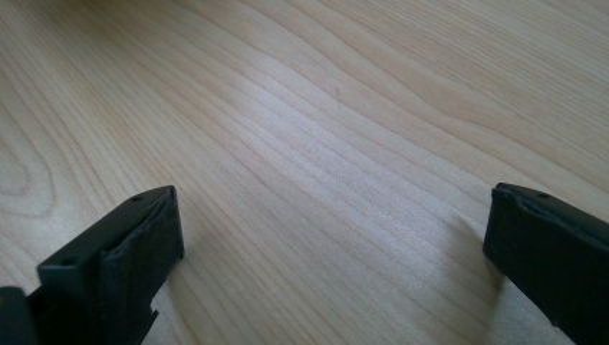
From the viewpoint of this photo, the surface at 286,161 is 0.109 metres away.
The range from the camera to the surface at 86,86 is 0.123 metres.
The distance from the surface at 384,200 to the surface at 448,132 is 0.038 metres.
